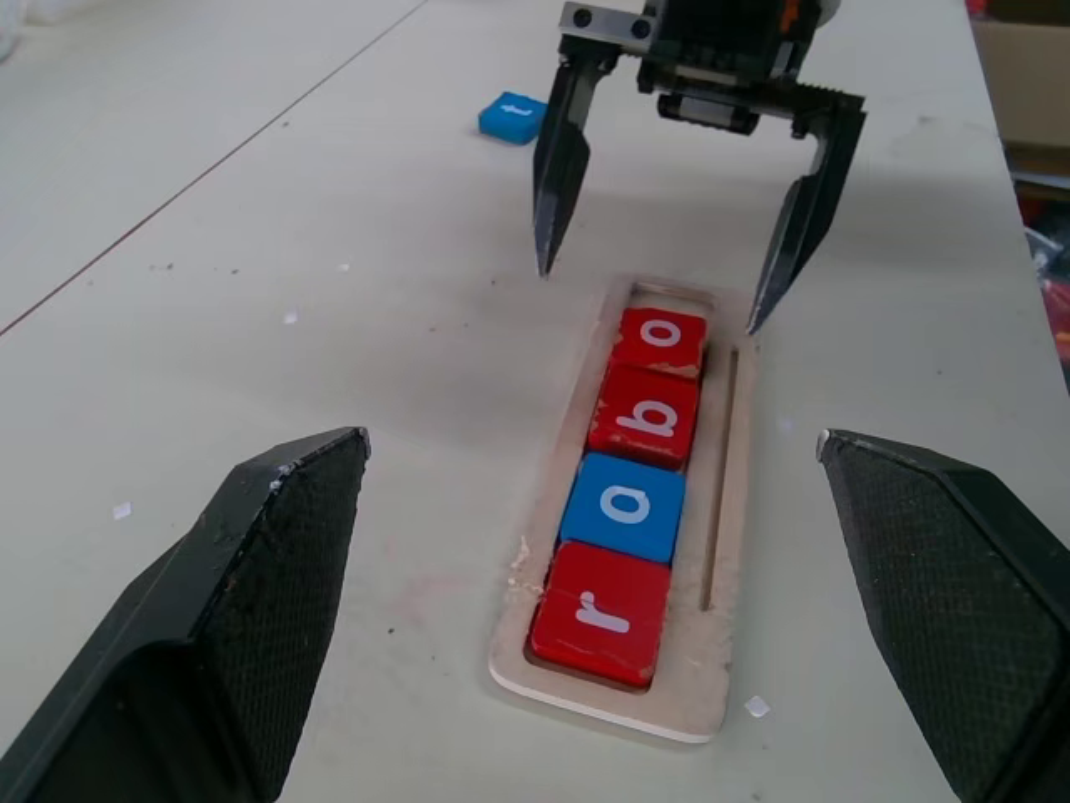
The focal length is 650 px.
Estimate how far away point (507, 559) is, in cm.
18.1
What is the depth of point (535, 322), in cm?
24.6
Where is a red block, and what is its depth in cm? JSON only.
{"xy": [599, 618], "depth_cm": 16.2}
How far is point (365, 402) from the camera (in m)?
0.217
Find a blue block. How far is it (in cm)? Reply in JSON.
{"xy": [626, 506], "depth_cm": 18.3}
